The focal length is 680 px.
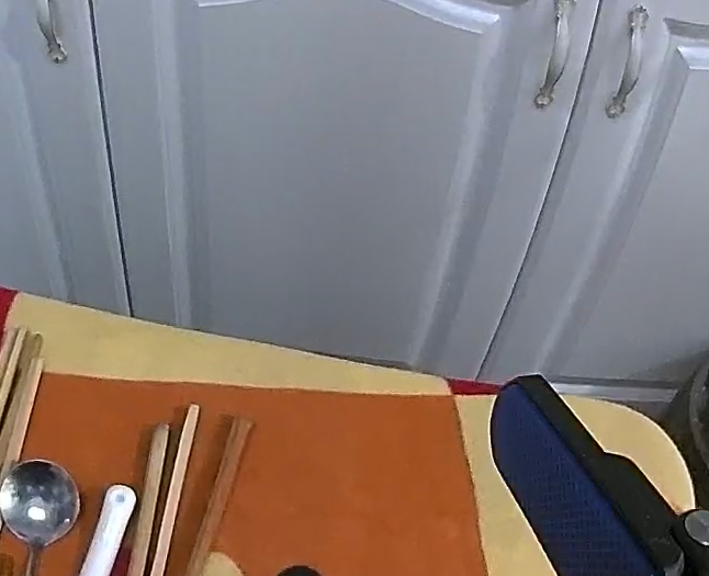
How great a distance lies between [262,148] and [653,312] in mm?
500

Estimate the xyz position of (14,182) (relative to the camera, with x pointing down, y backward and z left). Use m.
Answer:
(-0.111, -0.671, 0.371)

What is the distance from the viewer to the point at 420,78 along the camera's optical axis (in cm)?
56.7

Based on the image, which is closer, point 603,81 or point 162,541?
point 162,541

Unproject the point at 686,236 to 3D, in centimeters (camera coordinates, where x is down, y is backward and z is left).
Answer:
(-4.3, -68.1, -36.9)

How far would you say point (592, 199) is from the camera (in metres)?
0.653

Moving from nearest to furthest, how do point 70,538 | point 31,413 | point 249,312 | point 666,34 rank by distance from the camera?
point 70,538 < point 31,413 < point 666,34 < point 249,312

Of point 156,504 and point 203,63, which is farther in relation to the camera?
point 203,63

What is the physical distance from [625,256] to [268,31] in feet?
1.464

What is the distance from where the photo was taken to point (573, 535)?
90 mm

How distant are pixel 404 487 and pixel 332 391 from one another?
7.0 centimetres

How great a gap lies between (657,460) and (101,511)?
307 mm

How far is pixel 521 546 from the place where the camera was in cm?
32.1

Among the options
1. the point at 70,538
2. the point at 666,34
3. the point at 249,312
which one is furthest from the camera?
the point at 249,312

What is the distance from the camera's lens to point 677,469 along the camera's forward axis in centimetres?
36.0

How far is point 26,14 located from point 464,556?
21.96 inches

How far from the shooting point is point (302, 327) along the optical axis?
2.658 feet

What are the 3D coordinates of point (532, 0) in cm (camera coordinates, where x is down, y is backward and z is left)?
(-22.7, -51.1, -15.7)

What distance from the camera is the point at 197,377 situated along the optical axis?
1.211 feet

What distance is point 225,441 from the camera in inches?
13.52

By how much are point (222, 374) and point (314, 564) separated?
123 millimetres

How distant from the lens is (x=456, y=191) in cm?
65.4

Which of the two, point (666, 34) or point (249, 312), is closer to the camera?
point (666, 34)
